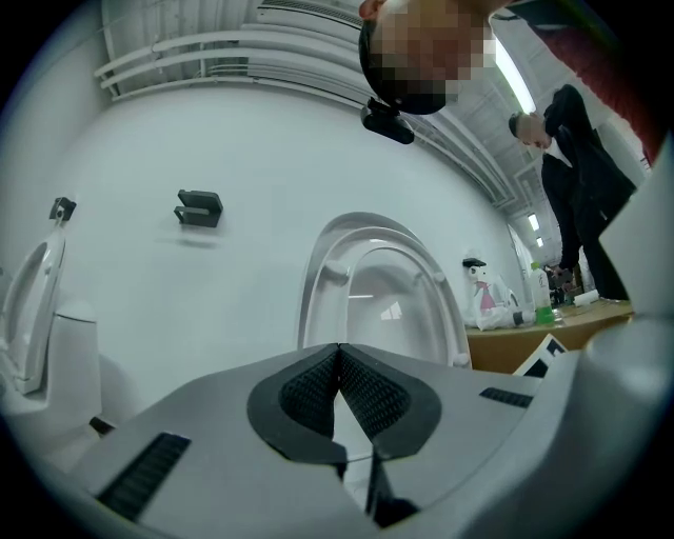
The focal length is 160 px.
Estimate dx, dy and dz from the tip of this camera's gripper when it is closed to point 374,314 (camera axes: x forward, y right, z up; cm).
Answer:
(23.5, 7.7, -5.3)

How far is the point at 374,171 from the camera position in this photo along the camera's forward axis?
1.036 metres

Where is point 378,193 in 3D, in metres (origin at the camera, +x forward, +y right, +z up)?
(0.965, 0.274, 0.488)

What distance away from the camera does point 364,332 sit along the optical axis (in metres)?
0.322

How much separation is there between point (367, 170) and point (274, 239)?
2.741 feet

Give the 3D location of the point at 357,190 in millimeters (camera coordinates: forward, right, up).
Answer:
(899, 126, 470)

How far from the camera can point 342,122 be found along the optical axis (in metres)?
1.147

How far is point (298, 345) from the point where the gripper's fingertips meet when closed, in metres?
0.159

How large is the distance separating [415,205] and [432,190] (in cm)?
48.1

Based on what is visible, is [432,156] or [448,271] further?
[432,156]

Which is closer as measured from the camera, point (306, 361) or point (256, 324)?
point (306, 361)

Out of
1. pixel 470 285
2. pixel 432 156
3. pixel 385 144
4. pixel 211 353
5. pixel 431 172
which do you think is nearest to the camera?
pixel 211 353

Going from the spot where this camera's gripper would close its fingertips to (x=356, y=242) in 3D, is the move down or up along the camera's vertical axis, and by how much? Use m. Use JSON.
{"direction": "up", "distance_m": 0.107}

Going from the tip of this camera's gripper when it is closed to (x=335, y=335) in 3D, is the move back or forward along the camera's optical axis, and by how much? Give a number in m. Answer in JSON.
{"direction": "forward", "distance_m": 0.136}

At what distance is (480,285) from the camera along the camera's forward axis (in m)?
0.637

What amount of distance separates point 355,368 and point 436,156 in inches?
107.30

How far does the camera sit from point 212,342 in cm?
43.7

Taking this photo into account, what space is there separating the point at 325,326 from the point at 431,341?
0.940ft

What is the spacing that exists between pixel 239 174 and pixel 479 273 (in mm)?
1831

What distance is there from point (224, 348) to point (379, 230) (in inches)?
24.58

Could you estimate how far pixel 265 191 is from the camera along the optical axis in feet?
2.229

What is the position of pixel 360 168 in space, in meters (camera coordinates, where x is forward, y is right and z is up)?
(0.985, 0.165, 0.681)

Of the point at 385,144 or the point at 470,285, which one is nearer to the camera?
the point at 470,285

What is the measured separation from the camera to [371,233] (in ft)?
1.183

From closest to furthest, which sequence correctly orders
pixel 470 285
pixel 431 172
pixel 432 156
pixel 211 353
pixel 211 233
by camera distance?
1. pixel 211 353
2. pixel 211 233
3. pixel 470 285
4. pixel 431 172
5. pixel 432 156

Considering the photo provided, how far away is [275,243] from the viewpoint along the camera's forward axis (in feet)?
2.051

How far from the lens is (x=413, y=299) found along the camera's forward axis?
0.386m
